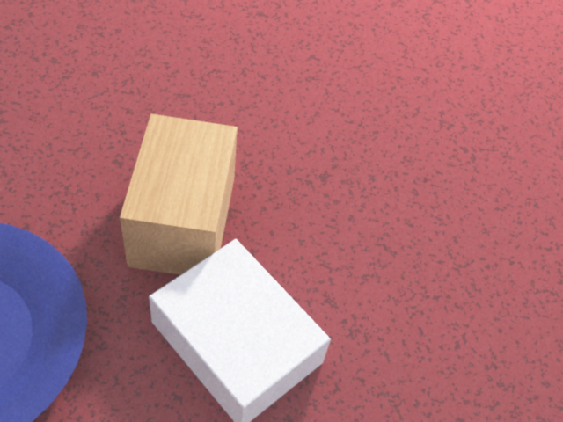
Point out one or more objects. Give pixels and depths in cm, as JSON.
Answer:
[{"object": "box", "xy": [238, 331], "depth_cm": 42.8}]

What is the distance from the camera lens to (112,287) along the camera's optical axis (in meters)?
0.477

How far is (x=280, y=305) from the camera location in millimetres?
440

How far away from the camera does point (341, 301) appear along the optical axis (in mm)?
486

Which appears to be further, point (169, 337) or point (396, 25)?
point (396, 25)

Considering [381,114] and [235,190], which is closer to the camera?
[235,190]

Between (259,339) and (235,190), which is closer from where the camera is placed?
(259,339)

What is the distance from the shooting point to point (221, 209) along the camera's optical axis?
0.456 m

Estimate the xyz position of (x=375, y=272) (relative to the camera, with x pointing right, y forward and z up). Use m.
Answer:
(0.063, 0.500, -0.041)

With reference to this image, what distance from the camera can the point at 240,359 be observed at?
41.9 centimetres

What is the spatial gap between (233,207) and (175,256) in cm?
6.9

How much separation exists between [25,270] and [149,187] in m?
0.096

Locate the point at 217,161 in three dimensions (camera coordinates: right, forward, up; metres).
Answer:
(-0.040, 0.470, 0.031)

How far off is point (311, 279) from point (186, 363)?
0.328ft

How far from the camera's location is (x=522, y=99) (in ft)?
1.988

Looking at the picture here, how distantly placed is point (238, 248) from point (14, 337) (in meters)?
0.144

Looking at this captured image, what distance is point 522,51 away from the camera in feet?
2.097

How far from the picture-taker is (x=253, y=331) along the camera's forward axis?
16.88 inches
